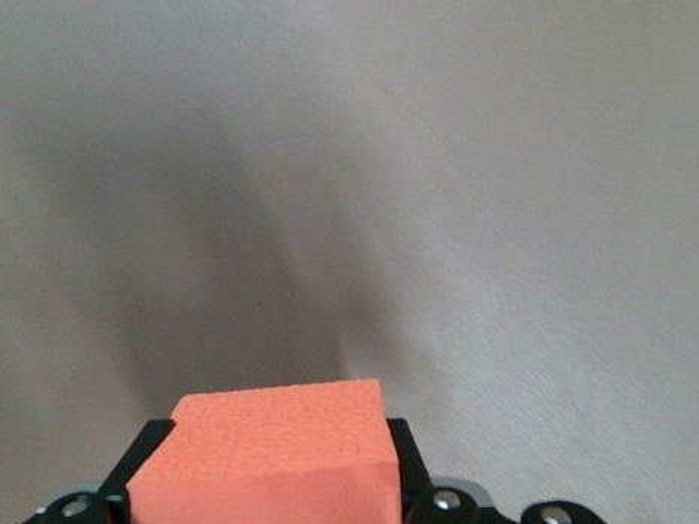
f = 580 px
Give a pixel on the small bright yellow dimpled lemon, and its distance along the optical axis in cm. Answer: I can't tell, because I don't see any small bright yellow dimpled lemon.
More than 27 cm between the camera and point (185, 14)? (Y/N) Answer: N
Is there an orange block in this image? (Y/N) Answer: Y
Is point (526, 431) more than 50 cm from where the picture was taken? (Y/N) Answer: N
